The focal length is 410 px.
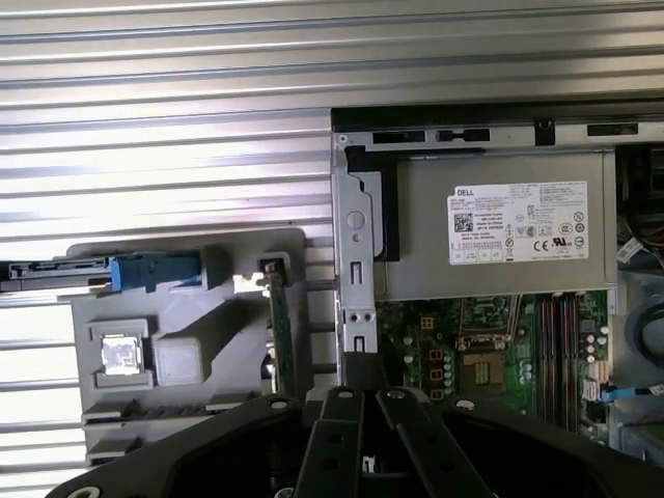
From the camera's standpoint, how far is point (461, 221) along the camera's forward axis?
22.3cm

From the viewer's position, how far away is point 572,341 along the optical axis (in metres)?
0.365

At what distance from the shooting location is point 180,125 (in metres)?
0.371

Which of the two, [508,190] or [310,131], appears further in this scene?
[310,131]

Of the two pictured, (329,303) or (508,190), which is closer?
(508,190)

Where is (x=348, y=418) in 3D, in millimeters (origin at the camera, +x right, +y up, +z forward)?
(4, -42, 105)

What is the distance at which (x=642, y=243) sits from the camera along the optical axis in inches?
13.16

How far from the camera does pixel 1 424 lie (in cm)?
38.4

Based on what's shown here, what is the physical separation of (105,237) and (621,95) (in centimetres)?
48.9

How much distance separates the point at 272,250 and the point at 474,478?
30.9cm

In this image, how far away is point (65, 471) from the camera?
0.386m

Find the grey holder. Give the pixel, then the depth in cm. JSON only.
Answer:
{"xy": [198, 301], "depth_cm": 37.1}

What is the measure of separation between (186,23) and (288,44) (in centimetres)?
9.4

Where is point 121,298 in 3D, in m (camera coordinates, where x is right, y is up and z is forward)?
(-0.191, -0.040, 0.369)

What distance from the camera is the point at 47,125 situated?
0.370 metres

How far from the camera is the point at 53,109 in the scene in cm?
37.0

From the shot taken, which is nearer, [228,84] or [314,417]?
[314,417]

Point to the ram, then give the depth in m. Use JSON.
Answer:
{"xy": [277, 324], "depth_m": 0.306}

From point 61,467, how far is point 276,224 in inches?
12.18
